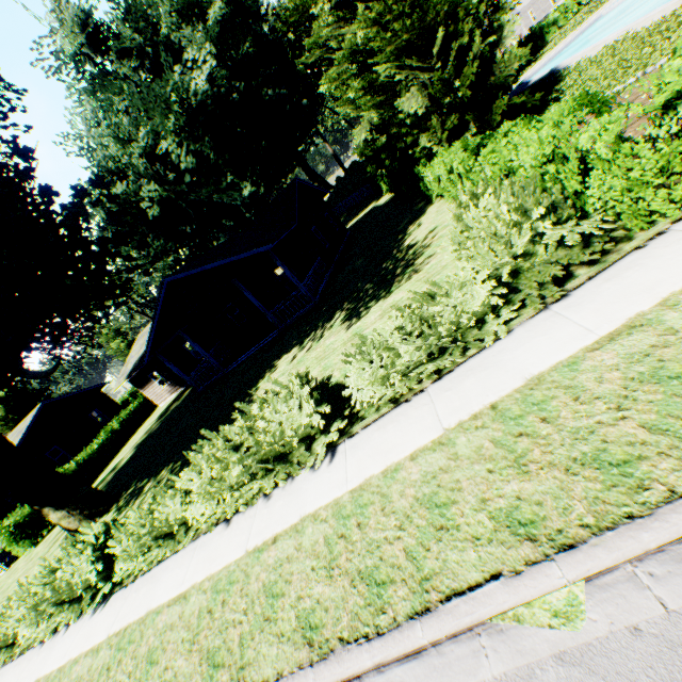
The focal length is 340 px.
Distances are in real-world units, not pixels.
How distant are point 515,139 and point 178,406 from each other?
2360 cm

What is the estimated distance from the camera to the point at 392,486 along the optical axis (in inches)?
183

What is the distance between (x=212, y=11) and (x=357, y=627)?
1284 inches

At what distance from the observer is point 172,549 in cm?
776

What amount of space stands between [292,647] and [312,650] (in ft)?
1.12

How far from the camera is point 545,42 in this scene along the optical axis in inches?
1451

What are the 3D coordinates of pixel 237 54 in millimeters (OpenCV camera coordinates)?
(-7893, -21737, 25906)

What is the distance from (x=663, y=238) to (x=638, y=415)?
3.00 meters

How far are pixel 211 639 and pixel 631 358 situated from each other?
6502 mm

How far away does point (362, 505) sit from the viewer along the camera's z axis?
15.6ft

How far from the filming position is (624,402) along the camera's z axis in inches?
133

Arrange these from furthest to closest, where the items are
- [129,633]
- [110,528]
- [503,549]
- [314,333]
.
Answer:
[314,333] > [110,528] > [129,633] > [503,549]

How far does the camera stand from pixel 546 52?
29.7 metres

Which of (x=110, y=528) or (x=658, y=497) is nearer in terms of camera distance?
(x=658, y=497)

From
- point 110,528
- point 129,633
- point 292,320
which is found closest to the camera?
point 129,633

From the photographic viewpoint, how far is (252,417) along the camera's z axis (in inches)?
280

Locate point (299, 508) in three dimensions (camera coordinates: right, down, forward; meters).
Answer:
(-0.68, 2.80, 5.68)

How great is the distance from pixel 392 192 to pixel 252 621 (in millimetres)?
26982

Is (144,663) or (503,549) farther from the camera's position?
(144,663)

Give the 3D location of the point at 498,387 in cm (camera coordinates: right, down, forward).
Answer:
(216, 64, 468)

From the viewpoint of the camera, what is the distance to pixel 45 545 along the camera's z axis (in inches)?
750

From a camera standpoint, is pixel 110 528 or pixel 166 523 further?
pixel 110 528

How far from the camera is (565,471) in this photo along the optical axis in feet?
10.8
